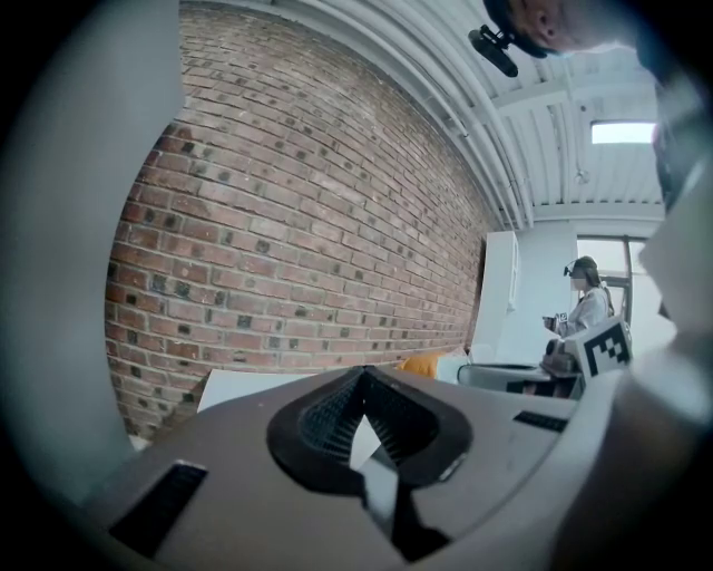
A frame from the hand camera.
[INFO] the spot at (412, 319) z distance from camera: 35 inches
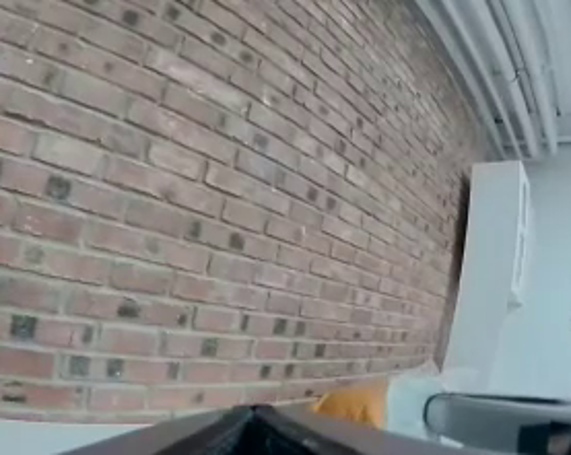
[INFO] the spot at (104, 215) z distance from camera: 19 inches
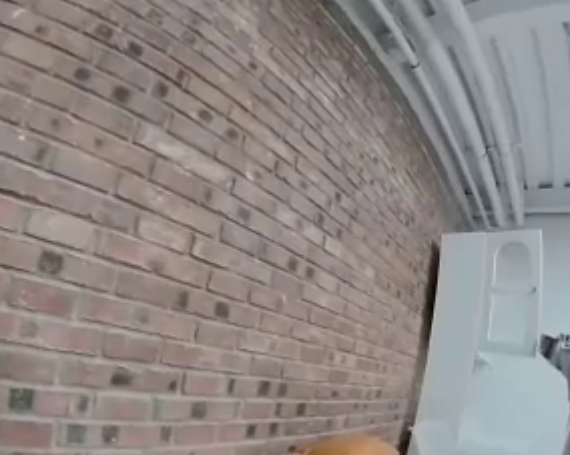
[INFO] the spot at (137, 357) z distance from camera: 19 inches
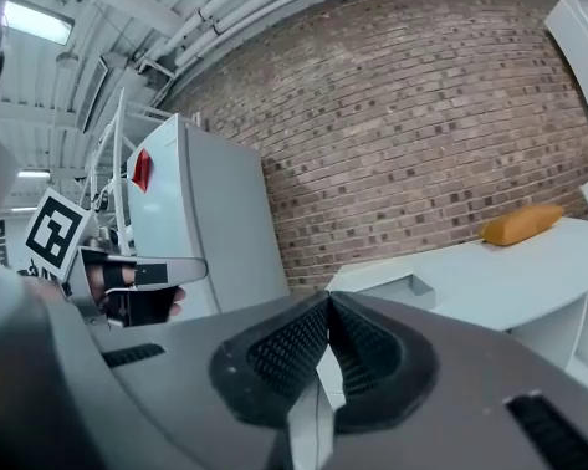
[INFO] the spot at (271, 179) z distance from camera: 45 inches
